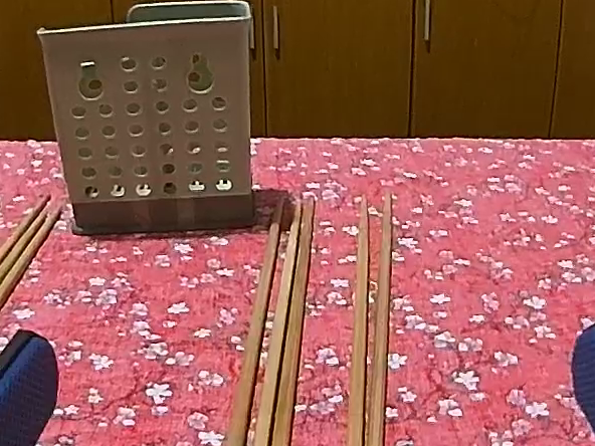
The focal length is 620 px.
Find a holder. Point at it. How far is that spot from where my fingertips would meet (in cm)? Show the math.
Where the fingertips would meet: pixel (321, 325), depth: about 12.9 cm
Holder: pixel (158, 116), depth: about 38.8 cm
Ahead = object depth - fingertip depth = 38.8 - 12.9 = 25.9 cm
Right of the fingertips: about -10.2 cm
Down from the fingertips: about -6.1 cm
Straight-line distance = sqrt(ahead^2 + right^2 + down^2) = sqrt(25.9^2 + (-10.2)^2 + (-6.1)^2) = 28.5 cm
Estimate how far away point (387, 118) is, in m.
1.65
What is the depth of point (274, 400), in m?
0.27
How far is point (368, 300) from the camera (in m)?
0.34
